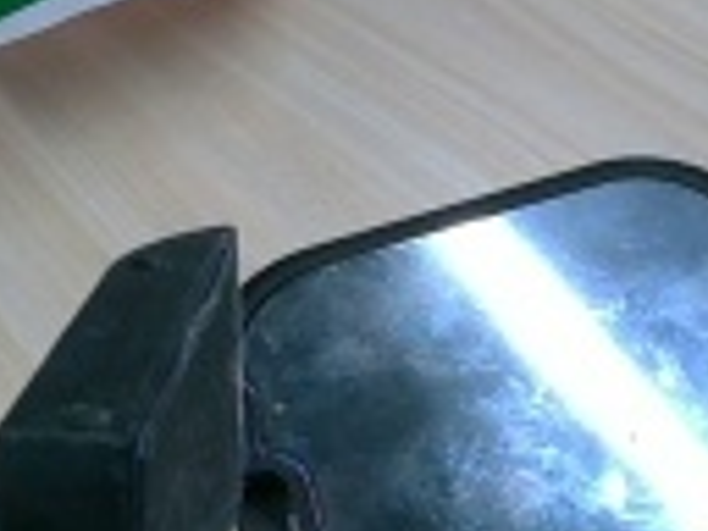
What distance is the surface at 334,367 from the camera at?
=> 14.7 cm
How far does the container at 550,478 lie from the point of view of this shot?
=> 13.3 cm
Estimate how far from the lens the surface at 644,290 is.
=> 14.6 cm
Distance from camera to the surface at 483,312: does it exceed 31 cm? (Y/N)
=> N
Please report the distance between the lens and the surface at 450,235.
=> 15.6 cm
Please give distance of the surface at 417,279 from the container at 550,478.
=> 3.2 cm
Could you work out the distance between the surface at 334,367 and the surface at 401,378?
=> 0.9 cm
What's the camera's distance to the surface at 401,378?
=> 14.4 cm
